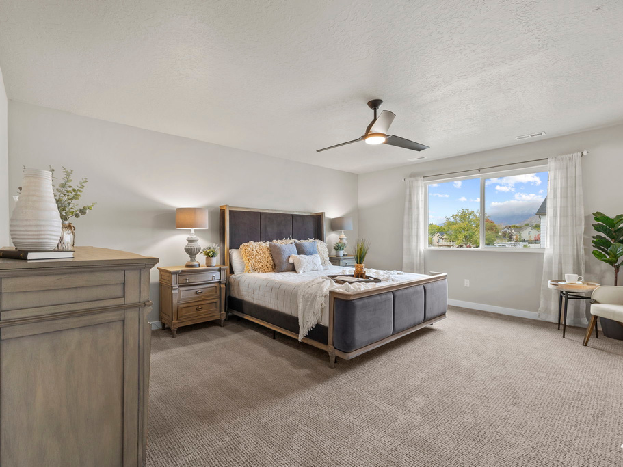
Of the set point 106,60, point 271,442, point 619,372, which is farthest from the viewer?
point 619,372

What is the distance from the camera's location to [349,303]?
8.96ft

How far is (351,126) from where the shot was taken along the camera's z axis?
3.84m

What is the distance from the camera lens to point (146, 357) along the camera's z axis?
1358 millimetres

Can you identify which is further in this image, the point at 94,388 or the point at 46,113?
the point at 46,113

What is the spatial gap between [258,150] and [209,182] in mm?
966

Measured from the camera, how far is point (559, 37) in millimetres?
2136

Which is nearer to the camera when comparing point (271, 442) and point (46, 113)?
point (271, 442)

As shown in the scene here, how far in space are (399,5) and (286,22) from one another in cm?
70

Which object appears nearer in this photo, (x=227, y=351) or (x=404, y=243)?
(x=227, y=351)

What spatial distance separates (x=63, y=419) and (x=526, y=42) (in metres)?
3.37

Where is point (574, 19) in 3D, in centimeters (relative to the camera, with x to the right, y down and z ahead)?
(163, -133, 197)

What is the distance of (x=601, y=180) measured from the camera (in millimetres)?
4076

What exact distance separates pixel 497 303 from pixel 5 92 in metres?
6.59

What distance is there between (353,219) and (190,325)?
400 cm

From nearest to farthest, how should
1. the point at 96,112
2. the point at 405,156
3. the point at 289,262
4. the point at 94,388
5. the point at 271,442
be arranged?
the point at 94,388
the point at 271,442
the point at 96,112
the point at 289,262
the point at 405,156

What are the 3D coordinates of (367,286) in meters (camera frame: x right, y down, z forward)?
(0.54, 0.52, 3.02)

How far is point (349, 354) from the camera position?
2758 mm

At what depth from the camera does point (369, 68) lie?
249 cm

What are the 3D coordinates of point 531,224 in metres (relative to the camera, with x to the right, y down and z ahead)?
(3.31, -0.13, 4.74)

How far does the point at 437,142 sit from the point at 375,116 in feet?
5.92

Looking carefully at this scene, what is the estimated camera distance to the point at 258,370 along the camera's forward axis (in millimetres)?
2711

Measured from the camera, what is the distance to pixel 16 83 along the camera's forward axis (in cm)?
263
